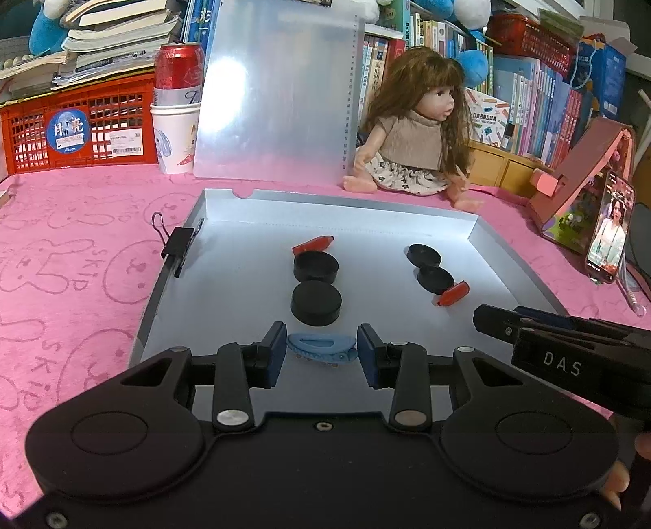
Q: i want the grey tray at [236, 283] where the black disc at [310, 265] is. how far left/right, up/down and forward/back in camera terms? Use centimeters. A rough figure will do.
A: 5 cm to the right, 1 cm up, 2 cm forward.
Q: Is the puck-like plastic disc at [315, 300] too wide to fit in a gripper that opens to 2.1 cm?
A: Yes.
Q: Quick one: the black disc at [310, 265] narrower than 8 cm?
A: Yes.
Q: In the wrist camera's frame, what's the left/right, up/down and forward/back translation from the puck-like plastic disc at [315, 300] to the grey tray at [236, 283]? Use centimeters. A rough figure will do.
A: 6 cm to the left, 1 cm up, 1 cm forward.
